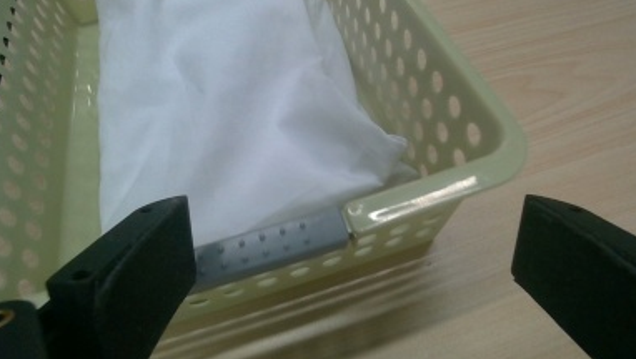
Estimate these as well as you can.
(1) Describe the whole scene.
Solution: A pale yellow-green plastic basket with rows of holes sits on a light wood-grain surface. A folded white cloth lies inside it, and the basket's near rim has a grey section with small raised dots. Two dark gripper fingers show at the lower left and right of the view.
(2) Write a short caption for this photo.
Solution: A robot gripper hovers near a perforated basket with fabric inside.
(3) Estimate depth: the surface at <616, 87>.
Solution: 24.3 centimeters.
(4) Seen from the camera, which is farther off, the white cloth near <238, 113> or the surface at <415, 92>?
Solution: The white cloth near <238, 113>.
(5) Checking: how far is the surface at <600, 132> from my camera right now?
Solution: 22.4 centimeters.
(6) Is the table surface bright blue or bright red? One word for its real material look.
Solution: Wood
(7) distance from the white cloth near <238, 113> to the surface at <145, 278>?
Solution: 14.2 centimeters.
